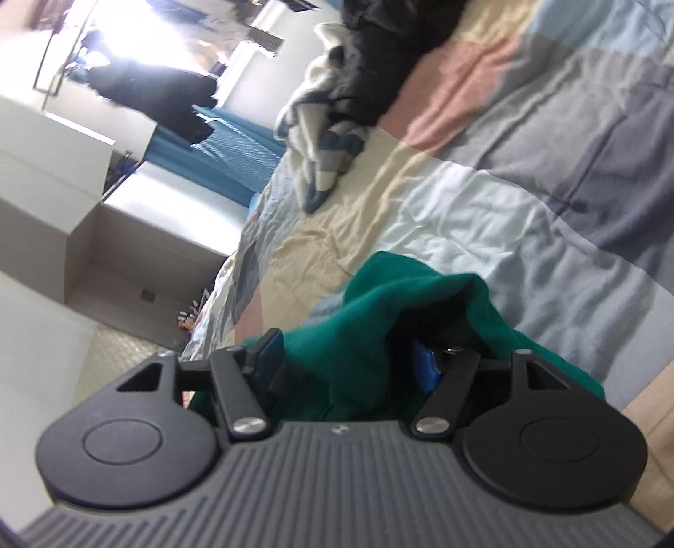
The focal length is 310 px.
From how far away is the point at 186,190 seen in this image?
79.76 inches

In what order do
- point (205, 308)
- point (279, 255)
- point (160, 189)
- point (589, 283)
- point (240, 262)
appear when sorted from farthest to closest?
point (160, 189) > point (205, 308) > point (240, 262) > point (279, 255) > point (589, 283)

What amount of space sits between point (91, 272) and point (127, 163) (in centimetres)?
85.0

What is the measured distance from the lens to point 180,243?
63.53 inches

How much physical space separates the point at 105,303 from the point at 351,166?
5.479 feet

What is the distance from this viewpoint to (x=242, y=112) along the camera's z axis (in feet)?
6.816

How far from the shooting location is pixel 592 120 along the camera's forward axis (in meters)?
0.157

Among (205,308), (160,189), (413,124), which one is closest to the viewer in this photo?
(413,124)

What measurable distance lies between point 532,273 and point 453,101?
8.44 inches

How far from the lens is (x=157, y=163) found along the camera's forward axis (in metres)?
2.013

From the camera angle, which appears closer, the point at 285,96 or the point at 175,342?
the point at 175,342

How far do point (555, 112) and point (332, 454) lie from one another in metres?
0.278

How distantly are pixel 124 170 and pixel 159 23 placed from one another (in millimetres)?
1026

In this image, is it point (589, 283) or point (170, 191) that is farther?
point (170, 191)

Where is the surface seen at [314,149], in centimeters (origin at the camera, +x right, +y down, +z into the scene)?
(-4.7, -18.6, 49.9)

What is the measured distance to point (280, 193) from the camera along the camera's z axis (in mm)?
828

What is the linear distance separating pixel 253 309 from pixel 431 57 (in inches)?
25.34

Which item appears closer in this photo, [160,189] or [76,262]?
[76,262]

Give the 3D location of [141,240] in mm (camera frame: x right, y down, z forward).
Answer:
(-1158, -116, 1523)

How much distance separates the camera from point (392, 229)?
0.334m

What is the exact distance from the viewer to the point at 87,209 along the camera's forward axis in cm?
120.2

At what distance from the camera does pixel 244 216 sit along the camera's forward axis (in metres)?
2.257

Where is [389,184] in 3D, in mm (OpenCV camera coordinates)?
(55, -91, 361)
